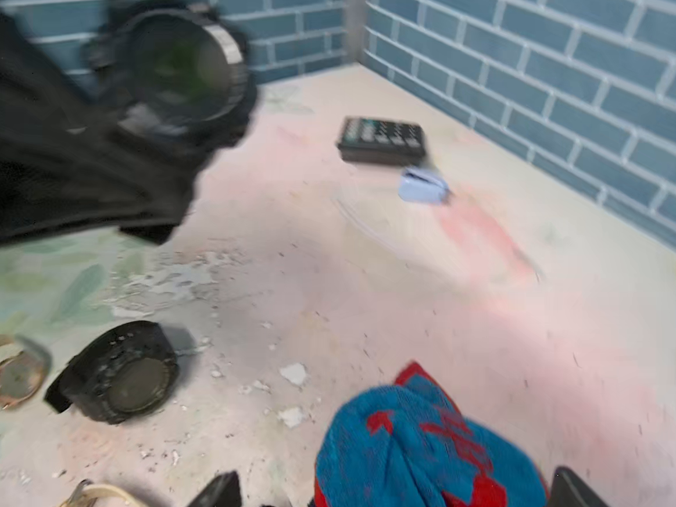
Q: The round-faced digital watch at pixel 181,64 is how far from the camera?
A: ~0.148 m
Q: Taking point 103,342 as the reference, how far behind it is point 504,277 in depth?
A: ~0.096 m
Q: How far is point 538,505 from where the picture was taken?
A: ~0.228 m
Q: Can you tell me whether point 93,136 or point 351,455 is closer to the camera?
A: Point 93,136
Q: Give the 3D distance separating point 351,455 and the round-faced digital watch at pixel 181,64.
A: ~0.217 m
